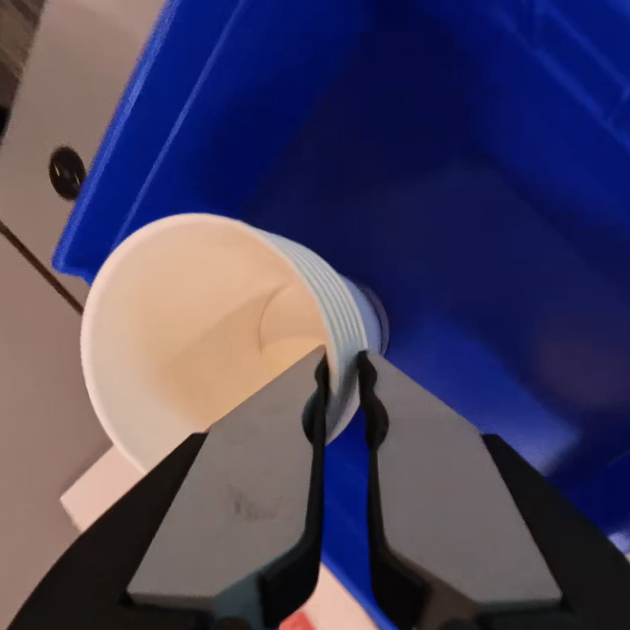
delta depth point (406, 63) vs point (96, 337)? The distance from the camera to point (406, 63) exceeds that to point (96, 337) by 0.10 meters.
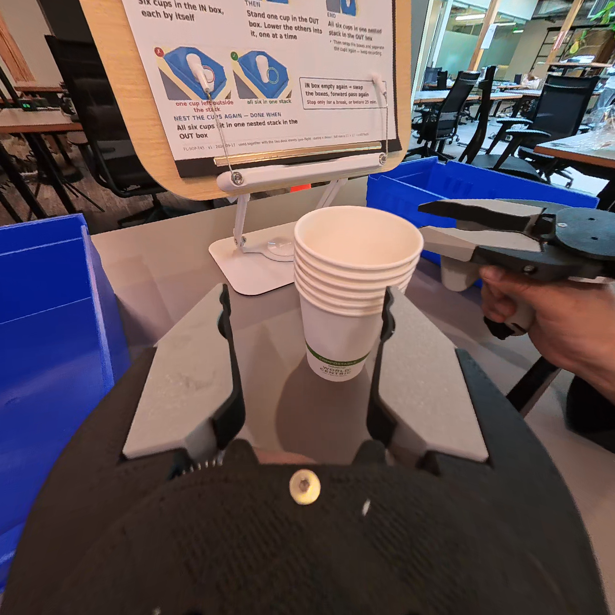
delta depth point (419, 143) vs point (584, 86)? The distance from the camera to point (419, 143) exceeds that to point (584, 86) by 1.80 meters.
